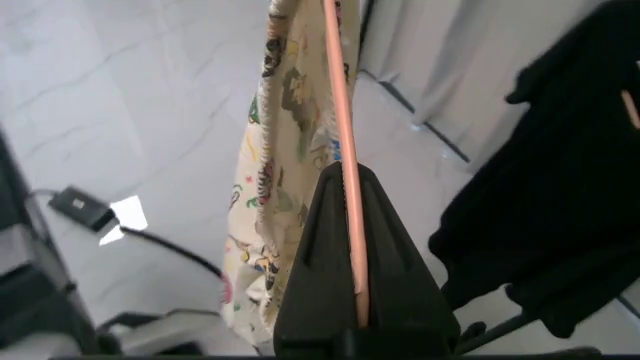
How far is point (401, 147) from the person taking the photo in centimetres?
163.0

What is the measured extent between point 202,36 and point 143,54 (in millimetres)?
378

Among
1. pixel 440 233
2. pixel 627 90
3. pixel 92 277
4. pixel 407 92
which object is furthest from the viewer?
pixel 407 92

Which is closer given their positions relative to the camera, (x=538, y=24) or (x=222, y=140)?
(x=538, y=24)

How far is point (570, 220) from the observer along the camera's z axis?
0.44 meters

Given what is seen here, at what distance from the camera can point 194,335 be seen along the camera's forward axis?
768 millimetres

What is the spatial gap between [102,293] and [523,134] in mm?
1251

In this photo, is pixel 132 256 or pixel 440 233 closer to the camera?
pixel 440 233

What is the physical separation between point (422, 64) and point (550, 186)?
1290mm

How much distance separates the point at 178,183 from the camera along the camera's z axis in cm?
131.8

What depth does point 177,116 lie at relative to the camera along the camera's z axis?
1549 millimetres

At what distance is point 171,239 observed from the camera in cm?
116.5

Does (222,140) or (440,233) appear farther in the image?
(222,140)

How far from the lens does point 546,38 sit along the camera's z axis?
3.677ft

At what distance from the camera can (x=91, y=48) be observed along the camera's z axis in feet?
5.76

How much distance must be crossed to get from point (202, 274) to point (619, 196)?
3.580 feet

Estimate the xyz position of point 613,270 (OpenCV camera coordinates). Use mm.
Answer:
(343, 104, 369)

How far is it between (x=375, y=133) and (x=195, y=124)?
0.89 m

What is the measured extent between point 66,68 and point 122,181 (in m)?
0.85

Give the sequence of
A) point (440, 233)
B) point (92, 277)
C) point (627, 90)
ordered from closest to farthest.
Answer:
point (627, 90)
point (440, 233)
point (92, 277)

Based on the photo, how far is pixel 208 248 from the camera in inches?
45.84

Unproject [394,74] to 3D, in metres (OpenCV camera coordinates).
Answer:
(0.441, -0.614, 1.859)

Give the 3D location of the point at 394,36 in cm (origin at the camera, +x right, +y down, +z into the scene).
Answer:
(40.9, -77.4, 172.1)
